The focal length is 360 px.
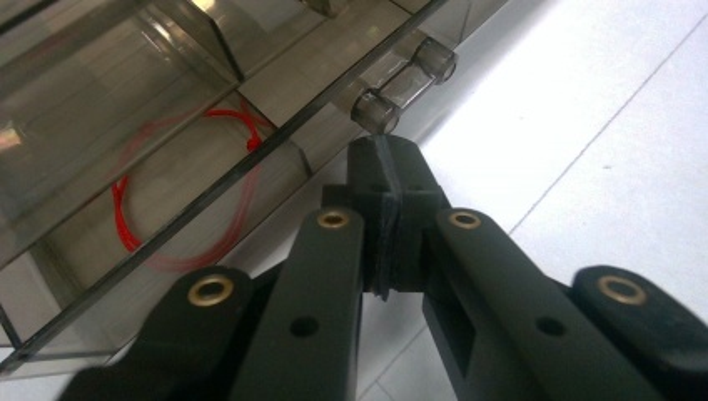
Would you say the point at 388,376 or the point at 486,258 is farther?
the point at 388,376

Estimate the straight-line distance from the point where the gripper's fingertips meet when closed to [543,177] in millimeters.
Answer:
54

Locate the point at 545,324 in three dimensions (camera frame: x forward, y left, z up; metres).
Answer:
(0.055, -0.029, -0.019)

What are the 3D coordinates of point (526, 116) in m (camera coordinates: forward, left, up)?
(0.119, -0.057, 0.028)

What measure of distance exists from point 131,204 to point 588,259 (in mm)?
138

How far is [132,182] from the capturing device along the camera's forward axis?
116mm

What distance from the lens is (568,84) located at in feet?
0.402

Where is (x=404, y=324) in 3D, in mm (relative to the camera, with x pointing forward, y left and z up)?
(99, -14, -34)

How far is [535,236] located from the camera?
4.13 inches

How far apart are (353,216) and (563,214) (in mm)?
68

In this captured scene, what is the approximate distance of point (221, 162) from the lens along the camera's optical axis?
0.117 metres

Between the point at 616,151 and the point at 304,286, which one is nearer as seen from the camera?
the point at 304,286

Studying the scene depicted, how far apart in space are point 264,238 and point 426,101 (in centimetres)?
7.0

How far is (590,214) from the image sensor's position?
0.348ft

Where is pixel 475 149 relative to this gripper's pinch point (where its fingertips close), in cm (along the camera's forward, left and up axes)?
(0.9, -3.4, 1.2)

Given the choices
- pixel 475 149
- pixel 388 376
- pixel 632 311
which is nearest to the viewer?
pixel 632 311

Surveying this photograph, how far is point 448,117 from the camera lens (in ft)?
0.398

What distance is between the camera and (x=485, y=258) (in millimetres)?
67

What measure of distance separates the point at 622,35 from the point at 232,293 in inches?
6.02

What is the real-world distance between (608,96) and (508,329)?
0.106m

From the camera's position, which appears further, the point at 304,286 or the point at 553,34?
the point at 553,34

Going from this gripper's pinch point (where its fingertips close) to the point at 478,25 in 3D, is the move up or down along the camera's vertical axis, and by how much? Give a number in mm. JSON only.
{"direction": "up", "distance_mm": 59}

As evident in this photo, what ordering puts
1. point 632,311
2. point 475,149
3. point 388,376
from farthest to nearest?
point 475,149 → point 388,376 → point 632,311

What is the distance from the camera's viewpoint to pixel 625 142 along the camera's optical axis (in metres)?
0.113

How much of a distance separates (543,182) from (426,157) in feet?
0.119

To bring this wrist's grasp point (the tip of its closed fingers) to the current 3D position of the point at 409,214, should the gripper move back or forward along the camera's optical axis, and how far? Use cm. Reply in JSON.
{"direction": "back", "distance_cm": 2.6}

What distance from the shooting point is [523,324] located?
5.3cm
